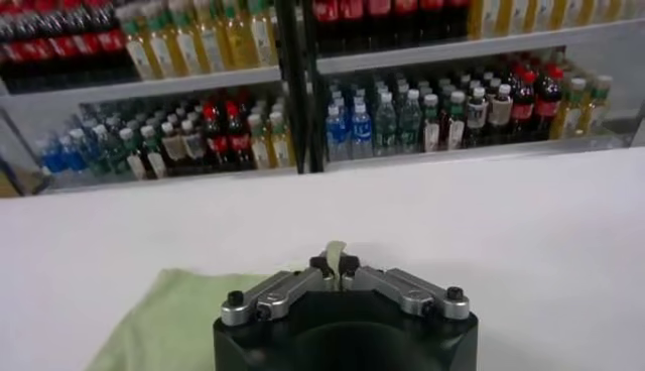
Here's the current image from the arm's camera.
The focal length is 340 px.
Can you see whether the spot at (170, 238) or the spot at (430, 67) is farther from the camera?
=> the spot at (430, 67)
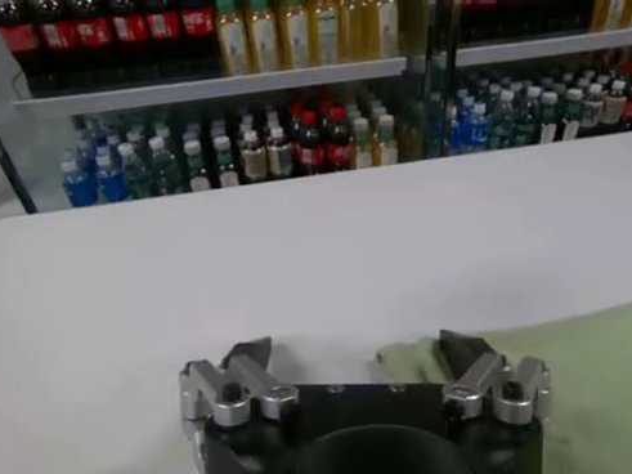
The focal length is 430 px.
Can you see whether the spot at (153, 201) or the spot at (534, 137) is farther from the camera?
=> the spot at (534, 137)
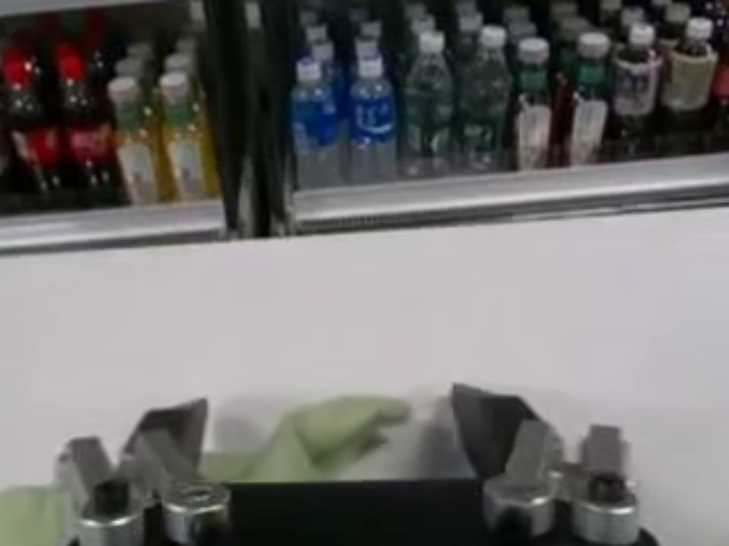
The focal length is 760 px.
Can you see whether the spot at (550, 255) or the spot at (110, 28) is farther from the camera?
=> the spot at (110, 28)
